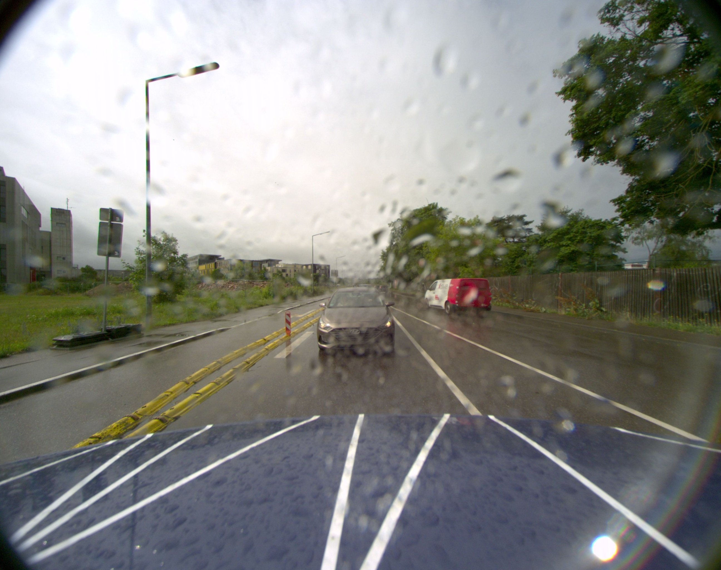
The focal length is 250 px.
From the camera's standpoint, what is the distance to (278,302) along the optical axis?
2122 cm

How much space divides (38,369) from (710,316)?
56.2ft

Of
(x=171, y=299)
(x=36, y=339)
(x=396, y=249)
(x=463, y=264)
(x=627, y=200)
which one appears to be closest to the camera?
(x=36, y=339)

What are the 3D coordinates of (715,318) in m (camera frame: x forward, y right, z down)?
(7.57, 10.57, 0.91)

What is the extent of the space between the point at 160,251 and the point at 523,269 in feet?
209

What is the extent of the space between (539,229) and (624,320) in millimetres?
70335

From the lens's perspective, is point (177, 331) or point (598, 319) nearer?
point (177, 331)

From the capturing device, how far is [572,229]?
57.0 meters

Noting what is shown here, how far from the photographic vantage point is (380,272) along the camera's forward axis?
76233 millimetres

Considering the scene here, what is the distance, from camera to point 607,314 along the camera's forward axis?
35.1 feet

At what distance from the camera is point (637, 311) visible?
31.4 ft

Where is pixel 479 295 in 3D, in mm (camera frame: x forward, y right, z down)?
(11089, 5168, 318)

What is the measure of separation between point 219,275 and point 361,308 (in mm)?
81802

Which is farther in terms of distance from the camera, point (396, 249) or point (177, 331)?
point (396, 249)

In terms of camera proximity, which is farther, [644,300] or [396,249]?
[396,249]

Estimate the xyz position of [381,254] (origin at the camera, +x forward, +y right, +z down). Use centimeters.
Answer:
(7458, 578, -979)

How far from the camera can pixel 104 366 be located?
5198mm

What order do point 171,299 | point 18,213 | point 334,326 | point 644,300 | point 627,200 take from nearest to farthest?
point 334,326 → point 644,300 → point 627,200 → point 171,299 → point 18,213

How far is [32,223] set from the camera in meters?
63.6

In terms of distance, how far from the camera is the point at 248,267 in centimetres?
7564

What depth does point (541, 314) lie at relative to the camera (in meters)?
13.3

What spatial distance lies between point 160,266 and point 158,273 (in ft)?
3.49

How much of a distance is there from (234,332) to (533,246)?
69558 millimetres
